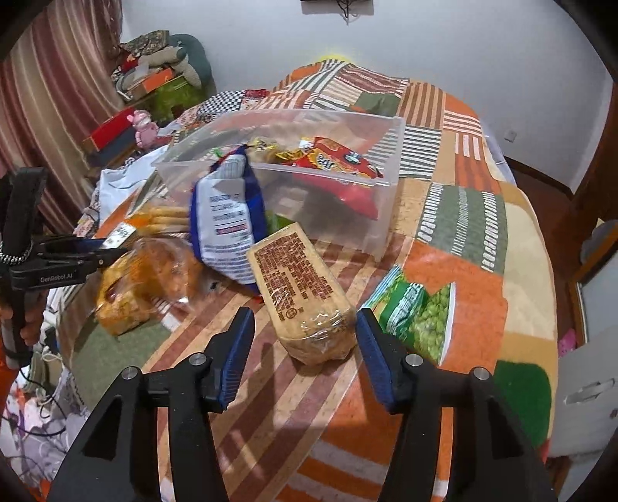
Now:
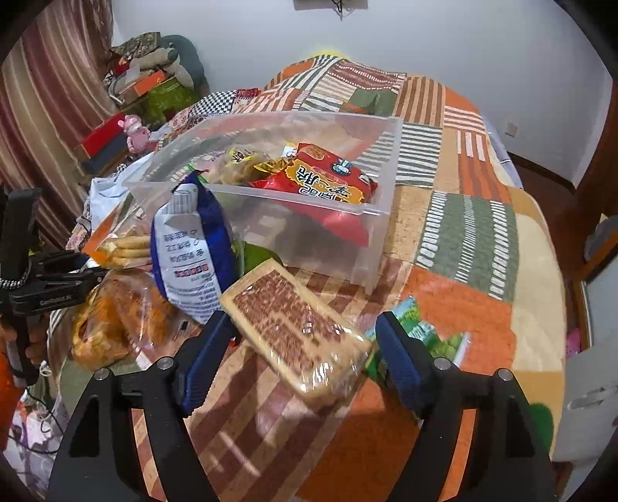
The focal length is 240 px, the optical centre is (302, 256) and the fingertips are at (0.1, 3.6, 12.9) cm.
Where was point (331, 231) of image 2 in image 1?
[347, 205]
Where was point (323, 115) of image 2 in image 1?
[332, 115]
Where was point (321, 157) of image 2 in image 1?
[336, 149]
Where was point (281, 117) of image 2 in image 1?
[294, 115]
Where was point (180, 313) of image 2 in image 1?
[210, 275]
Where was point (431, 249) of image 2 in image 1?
[429, 227]
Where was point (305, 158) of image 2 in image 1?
[323, 148]
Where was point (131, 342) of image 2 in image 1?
[158, 304]
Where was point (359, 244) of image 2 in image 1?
[369, 217]
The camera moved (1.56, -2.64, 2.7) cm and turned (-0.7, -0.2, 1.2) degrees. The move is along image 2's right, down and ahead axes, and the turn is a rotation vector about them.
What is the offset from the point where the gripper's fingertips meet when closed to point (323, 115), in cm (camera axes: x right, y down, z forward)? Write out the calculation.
Same point in image 1: (332, 115)
Lens distortion: too large to triangulate
Estimated depth ≈ 22.1 cm
Right of the camera ≈ 2.3 cm
Down from the camera ≈ -14.9 cm
Offset = (right, down, depth) - fingertips = (2.3, -14.9, 22.1) - (0.1, 3.6, 12.9) = (2.2, -18.5, 9.2) cm
If I closed now, would that point be between the fingertips? no
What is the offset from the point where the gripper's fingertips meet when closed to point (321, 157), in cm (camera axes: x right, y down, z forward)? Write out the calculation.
Same point in image 1: (336, 149)
Lens distortion: too large to triangulate
Estimated depth ≈ 20.2 cm
Right of the camera ≈ 1.8 cm
Down from the camera ≈ -8.9 cm
Offset = (right, down, depth) - fingertips = (1.8, -8.9, 20.2) - (0.1, 3.6, 12.9) = (1.7, -12.5, 7.3) cm
If I closed now, would that point be between the fingertips? no
